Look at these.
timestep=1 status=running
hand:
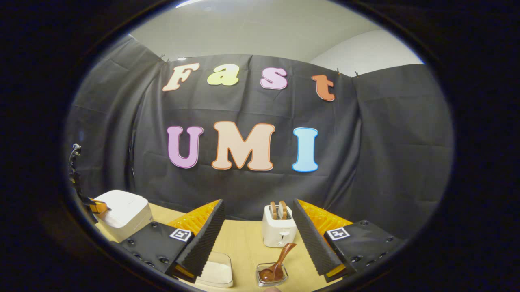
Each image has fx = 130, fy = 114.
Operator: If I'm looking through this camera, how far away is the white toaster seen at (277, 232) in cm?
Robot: 37.6 cm from the camera.
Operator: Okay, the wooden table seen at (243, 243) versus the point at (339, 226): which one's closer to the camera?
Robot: Pretty sure it's the point at (339, 226).
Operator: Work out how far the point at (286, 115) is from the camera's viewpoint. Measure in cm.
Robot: Looks like 79.8 cm.
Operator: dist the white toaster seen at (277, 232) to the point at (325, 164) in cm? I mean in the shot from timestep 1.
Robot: It comes to 56.4 cm.
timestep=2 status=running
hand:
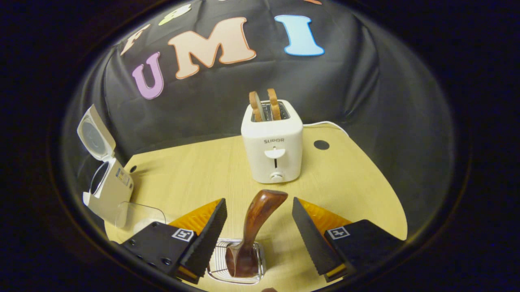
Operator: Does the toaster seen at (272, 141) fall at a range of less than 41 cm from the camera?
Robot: Yes
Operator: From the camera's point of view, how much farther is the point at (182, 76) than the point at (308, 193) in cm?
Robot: The point at (182, 76) is farther by 15.9 cm.
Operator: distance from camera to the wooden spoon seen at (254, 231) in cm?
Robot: Its depth is about 12.7 cm.
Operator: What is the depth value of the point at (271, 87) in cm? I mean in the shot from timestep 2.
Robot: It's about 48.0 cm away.
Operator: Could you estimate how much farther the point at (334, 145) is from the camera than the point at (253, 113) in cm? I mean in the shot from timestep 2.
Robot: Approximately 9.0 cm.
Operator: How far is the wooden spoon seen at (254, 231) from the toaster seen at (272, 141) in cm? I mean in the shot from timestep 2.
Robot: They're about 16.0 cm apart.
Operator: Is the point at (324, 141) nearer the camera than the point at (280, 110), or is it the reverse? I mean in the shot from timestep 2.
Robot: The point at (280, 110) is closer to the camera.
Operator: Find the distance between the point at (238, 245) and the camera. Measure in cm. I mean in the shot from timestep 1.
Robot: 39.5 cm.
